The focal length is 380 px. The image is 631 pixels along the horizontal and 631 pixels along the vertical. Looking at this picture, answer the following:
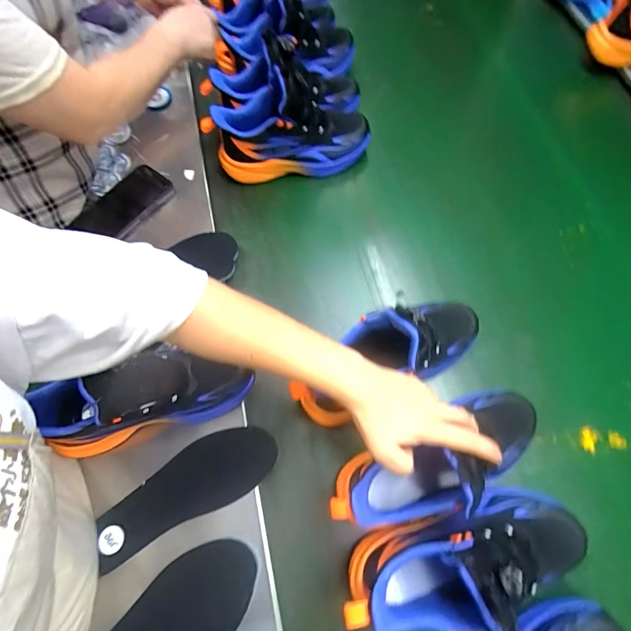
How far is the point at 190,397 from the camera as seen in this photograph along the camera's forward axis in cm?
42.0

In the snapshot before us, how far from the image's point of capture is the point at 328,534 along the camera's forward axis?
0.47 metres

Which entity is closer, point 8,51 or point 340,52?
point 8,51

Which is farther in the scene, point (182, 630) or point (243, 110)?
point (243, 110)

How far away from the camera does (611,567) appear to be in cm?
42.8

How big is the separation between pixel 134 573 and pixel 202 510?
115mm

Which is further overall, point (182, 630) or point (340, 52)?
point (340, 52)

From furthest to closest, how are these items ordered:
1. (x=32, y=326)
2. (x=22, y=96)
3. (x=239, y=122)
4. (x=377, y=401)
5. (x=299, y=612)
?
(x=239, y=122) > (x=299, y=612) > (x=22, y=96) > (x=377, y=401) > (x=32, y=326)

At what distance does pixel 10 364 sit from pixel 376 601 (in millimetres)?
339

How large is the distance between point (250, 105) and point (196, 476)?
548 mm

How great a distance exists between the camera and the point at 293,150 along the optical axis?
0.59m

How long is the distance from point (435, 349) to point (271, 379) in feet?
0.69

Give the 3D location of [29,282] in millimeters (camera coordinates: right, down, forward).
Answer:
(-170, -20, 224)

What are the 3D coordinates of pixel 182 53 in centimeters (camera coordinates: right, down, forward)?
(-21.1, -41.7, 59.9)

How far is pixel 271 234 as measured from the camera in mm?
613

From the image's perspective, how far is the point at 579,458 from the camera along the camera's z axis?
46.6 centimetres

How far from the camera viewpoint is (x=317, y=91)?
629mm

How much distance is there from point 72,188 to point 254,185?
0.27 meters

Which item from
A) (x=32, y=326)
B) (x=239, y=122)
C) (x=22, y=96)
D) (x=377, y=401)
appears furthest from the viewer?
(x=239, y=122)

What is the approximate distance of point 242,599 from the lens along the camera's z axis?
0.40 metres

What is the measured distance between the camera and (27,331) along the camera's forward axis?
0.23 meters

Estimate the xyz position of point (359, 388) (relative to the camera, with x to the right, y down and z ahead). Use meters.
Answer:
(0.038, 0.063, 0.326)

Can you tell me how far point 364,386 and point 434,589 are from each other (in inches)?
9.75
